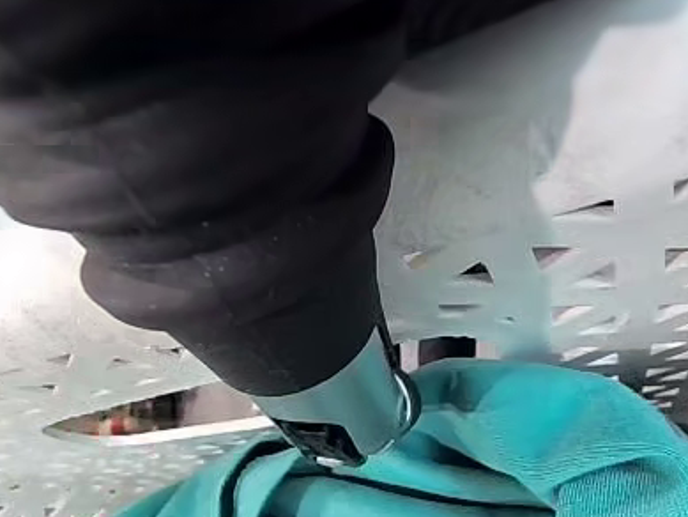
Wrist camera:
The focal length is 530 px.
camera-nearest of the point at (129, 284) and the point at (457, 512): the point at (129, 284)
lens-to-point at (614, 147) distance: 78 mm
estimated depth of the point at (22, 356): 113 mm
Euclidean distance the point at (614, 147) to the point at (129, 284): 69 mm
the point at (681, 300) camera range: 115 mm
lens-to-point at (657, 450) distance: 85 mm
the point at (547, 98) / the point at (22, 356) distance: 111 mm
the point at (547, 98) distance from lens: 75 mm
